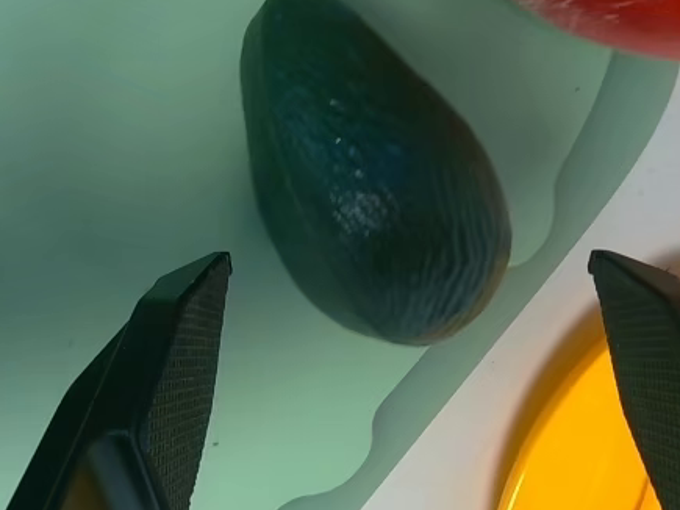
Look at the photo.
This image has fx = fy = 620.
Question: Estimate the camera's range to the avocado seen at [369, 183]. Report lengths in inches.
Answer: 5.8 in

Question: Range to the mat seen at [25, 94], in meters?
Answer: 0.150 m

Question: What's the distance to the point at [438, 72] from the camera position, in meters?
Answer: 0.185 m

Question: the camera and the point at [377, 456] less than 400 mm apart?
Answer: Yes

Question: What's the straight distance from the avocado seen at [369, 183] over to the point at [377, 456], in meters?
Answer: 0.103 m

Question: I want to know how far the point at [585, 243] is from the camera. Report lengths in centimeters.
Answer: 21.7 cm

